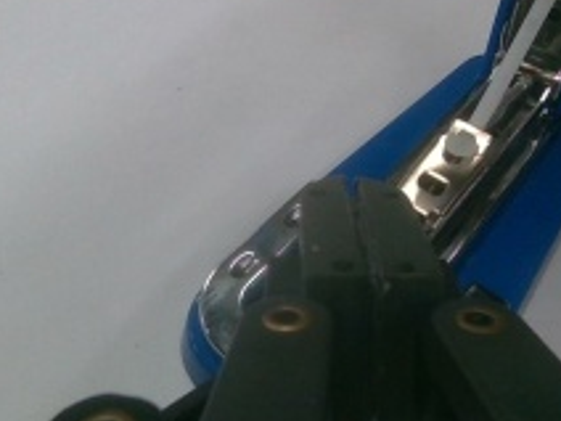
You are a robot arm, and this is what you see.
### Give me the range from the camera to the stapler seen at <514, 207>.
140 mm

### Camera distance of point <88, 337>?
131 mm

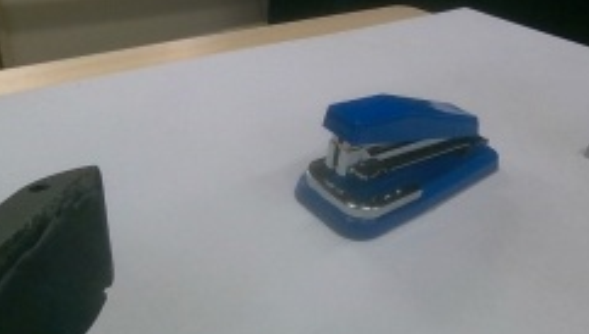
### Give me the range from the camera to point <278, 162>.
328 mm

### Camera distance of point <256, 308>?
226 mm

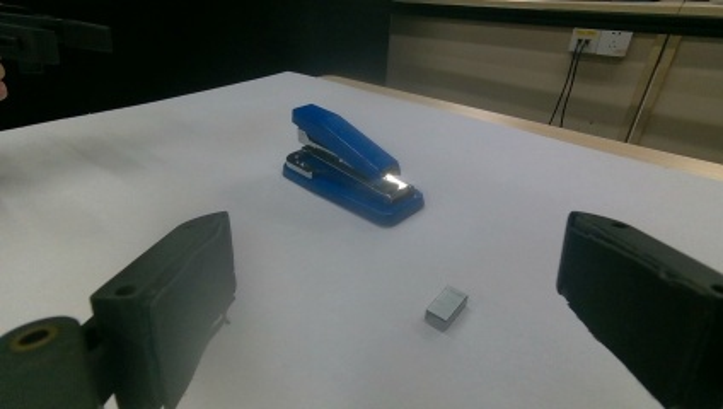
### Give me the range from the camera to the stapler seen at <352, 162>.
289 mm

### Camera distance of point <374, 130>?
438 mm

